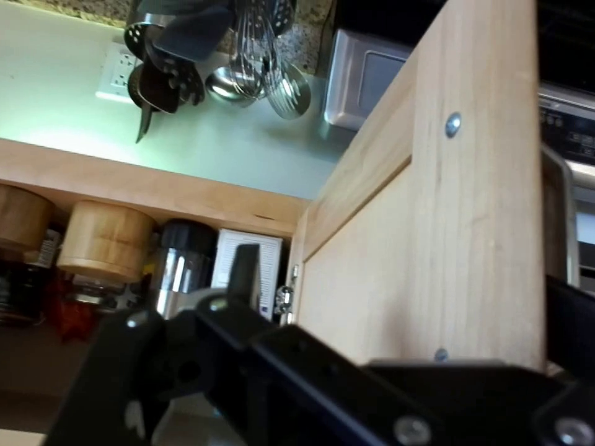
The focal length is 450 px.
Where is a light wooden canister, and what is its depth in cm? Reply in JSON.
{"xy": [108, 231], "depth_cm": 47.6}
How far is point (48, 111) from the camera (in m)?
0.78
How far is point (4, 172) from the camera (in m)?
0.44
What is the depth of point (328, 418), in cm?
7.6
